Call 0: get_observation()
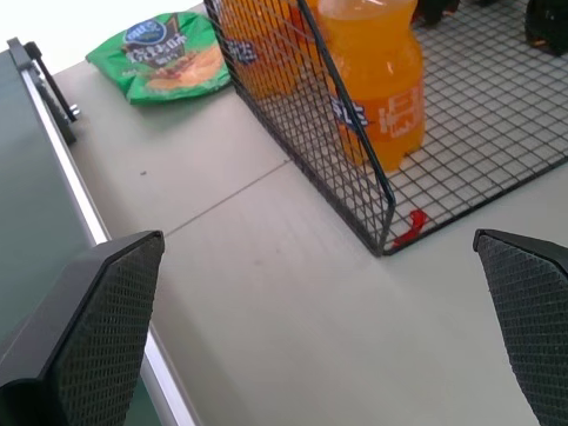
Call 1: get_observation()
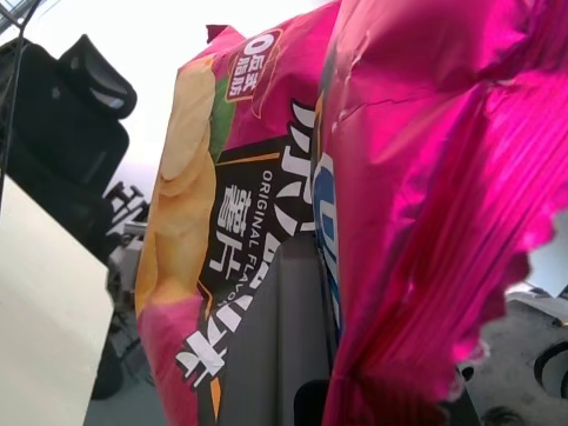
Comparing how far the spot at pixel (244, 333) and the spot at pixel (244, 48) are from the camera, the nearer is the spot at pixel (244, 333).
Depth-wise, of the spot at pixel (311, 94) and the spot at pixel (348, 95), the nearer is the spot at pixel (348, 95).
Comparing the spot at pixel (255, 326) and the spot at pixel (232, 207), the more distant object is the spot at pixel (232, 207).
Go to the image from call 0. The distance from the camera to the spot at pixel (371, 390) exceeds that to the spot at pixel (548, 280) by 148 mm.
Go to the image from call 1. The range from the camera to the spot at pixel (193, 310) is 131 mm.
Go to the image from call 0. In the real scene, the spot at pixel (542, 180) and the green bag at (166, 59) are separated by 397 mm, point to point.
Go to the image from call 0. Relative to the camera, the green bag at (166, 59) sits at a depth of 507 mm.
